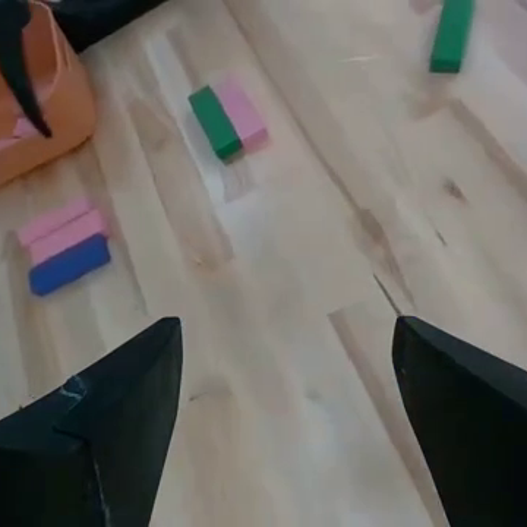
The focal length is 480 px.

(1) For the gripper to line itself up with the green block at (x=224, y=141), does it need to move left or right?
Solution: left
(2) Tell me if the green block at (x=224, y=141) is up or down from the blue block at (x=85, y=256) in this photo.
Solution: up
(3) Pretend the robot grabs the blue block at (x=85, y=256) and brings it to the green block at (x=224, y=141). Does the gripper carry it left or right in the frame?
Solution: right
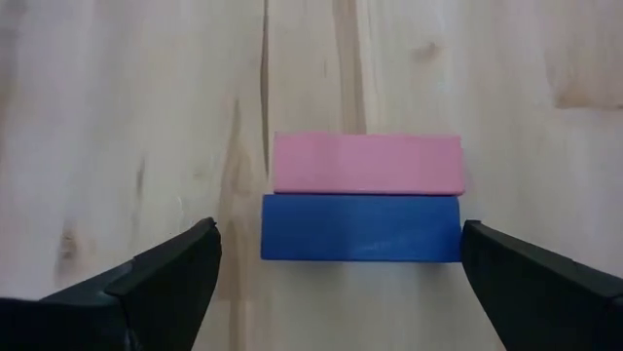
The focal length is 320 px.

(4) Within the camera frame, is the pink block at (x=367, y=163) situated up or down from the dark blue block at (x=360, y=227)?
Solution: up
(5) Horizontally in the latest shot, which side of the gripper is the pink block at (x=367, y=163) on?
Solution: right
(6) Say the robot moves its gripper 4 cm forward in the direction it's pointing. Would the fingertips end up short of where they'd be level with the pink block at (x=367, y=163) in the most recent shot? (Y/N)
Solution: N.
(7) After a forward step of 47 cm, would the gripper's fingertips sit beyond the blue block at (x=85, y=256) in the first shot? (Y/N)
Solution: Y.
